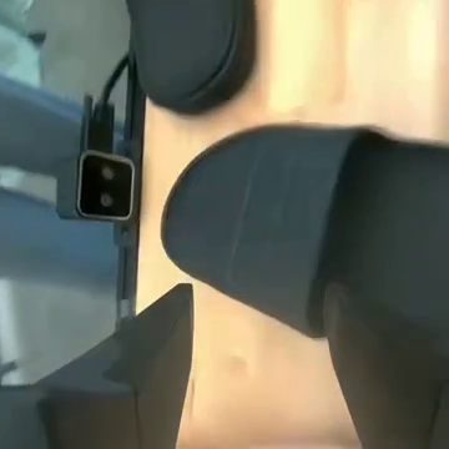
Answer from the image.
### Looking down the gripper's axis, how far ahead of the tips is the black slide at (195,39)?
6.7 inches

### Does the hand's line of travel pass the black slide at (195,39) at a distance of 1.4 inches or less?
no

